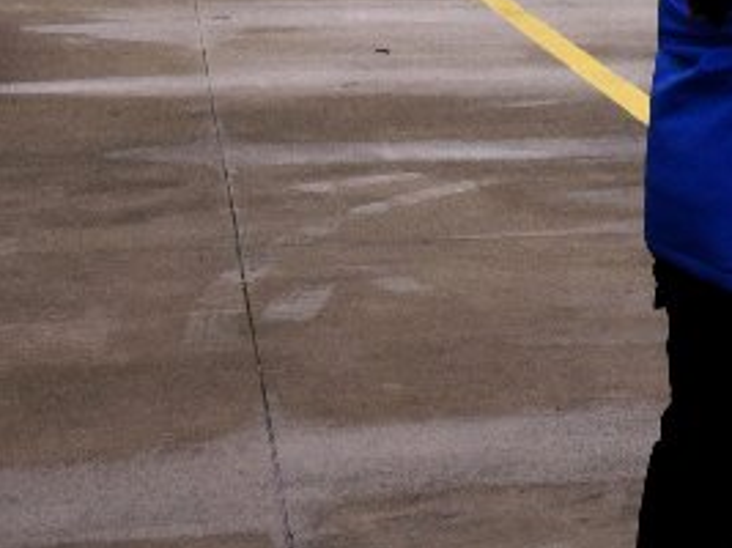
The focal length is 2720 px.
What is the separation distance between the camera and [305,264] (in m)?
8.28

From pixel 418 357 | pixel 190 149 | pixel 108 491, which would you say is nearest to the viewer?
pixel 108 491

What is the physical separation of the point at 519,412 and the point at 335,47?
7581mm

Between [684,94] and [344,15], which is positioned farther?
[344,15]

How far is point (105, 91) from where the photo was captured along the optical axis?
40.1ft

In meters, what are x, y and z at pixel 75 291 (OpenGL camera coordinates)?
(-0.83, -0.05, -7.94)

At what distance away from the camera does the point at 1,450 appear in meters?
6.24

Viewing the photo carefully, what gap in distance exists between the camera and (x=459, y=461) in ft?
19.9

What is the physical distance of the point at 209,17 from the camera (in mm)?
15329

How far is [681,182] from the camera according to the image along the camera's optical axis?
3.99 meters

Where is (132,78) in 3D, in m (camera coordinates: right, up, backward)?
(-1.08, 0.91, -12.71)

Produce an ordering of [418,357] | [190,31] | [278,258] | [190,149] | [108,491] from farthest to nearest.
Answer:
[190,31] > [190,149] > [278,258] > [418,357] > [108,491]

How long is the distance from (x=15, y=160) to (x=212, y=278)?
2439 millimetres

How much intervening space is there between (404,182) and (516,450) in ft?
12.2

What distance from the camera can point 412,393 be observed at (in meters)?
6.69

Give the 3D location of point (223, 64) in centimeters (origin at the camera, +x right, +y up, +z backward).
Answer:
(-69, 101, -1321)

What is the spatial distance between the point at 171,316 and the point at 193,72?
5.42 metres

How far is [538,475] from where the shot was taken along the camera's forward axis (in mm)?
5926

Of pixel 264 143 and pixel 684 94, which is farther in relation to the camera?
pixel 264 143

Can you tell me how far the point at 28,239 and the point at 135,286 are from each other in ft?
2.84

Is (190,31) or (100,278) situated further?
(190,31)

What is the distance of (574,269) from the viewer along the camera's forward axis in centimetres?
815

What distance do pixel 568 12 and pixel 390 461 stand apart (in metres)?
9.75
